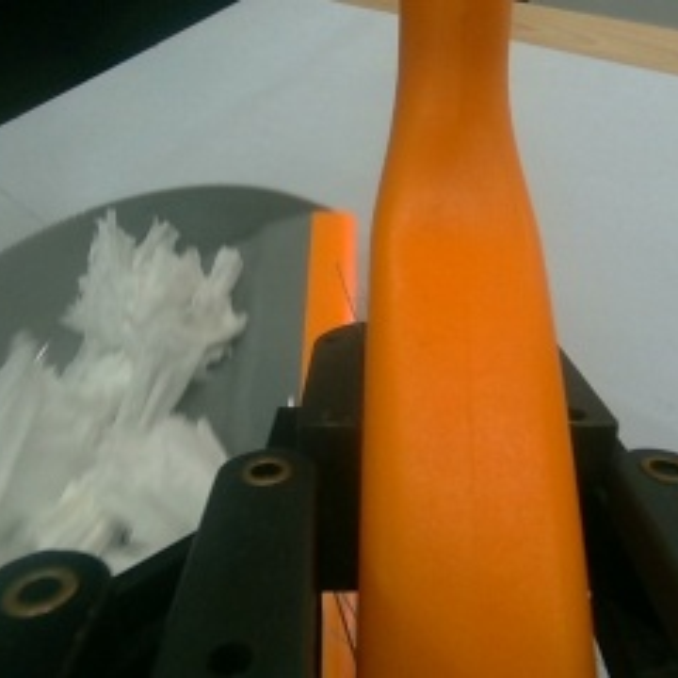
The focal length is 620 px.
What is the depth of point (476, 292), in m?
0.08
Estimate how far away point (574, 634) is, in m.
0.06
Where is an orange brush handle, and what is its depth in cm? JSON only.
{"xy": [473, 583], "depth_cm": 6.4}
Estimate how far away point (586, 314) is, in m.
0.24
